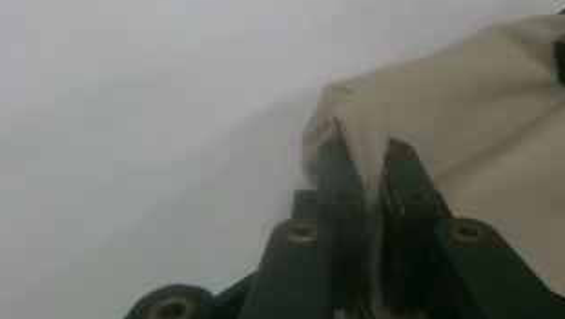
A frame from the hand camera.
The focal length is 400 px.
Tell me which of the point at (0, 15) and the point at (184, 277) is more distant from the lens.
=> point at (0, 15)
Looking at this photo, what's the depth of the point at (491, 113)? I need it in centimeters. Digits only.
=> 13.2
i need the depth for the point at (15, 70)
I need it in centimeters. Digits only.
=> 15.1
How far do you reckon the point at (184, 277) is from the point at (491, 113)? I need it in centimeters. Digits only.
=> 11.4
